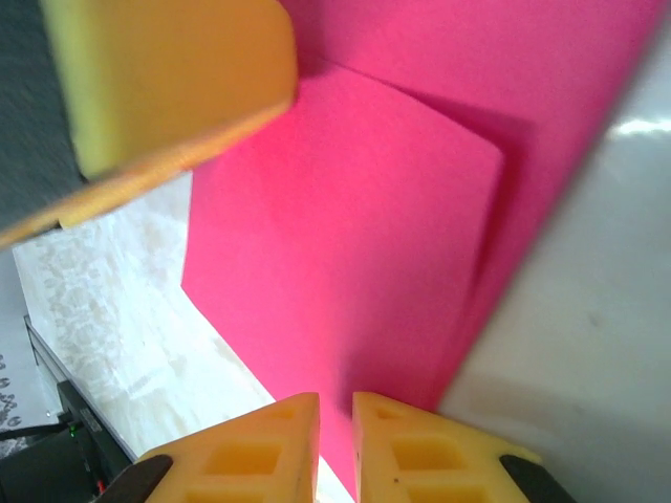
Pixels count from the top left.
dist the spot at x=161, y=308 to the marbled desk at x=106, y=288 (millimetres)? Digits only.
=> 73
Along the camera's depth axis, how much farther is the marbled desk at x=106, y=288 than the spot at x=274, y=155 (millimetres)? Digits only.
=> 125
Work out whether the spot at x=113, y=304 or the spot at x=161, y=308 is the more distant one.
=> spot at x=113, y=304
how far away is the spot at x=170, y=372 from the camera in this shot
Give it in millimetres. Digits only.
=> 177
